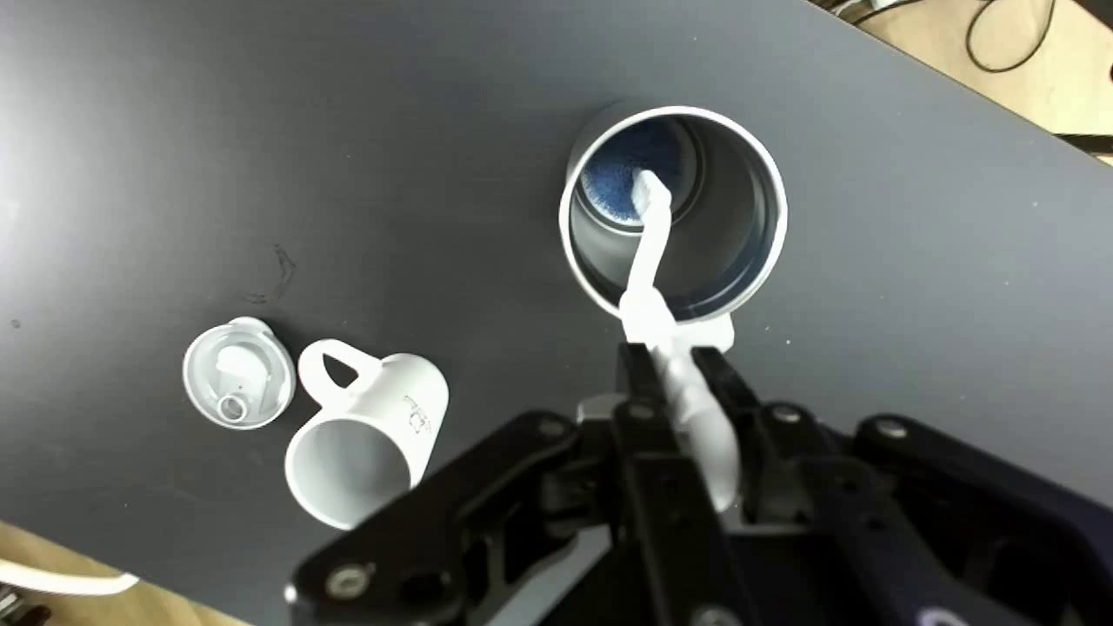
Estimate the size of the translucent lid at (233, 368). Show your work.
Physical size ≈ 8.6 cm
Endpoints: (208, 330), (269, 421)
Size in the image = √((269 − 208)² + (421 − 330)²) = 110 px
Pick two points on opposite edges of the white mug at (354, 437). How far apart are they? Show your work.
Physical size ≈ 8.4 cm
Endpoints: (302, 427), (430, 452)
Size in the image = √((430 − 302)² + (452 − 427)²) = 130 px
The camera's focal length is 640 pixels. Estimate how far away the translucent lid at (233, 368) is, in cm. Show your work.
Distance from the camera = focal length × physical size ÷ size in the image = 640 × 8.6 ÷ 110 = 50.0 cm
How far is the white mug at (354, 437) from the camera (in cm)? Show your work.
Distance from the camera = focal length × physical size ÷ size in the image = 640 × 8.4 ÷ 130 = 41.4 cm
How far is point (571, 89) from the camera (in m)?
0.441
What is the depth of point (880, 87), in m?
0.429
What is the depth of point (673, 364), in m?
0.156
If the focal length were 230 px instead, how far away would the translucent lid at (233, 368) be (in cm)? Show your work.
Distance from the camera = focal length × physical size ÷ size in the image = 230 × 8.6 ÷ 110 = 18.0 cm
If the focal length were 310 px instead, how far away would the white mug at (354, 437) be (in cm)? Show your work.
Distance from the camera = focal length × physical size ÷ size in the image = 310 × 8.4 ÷ 130 = 20.0 cm
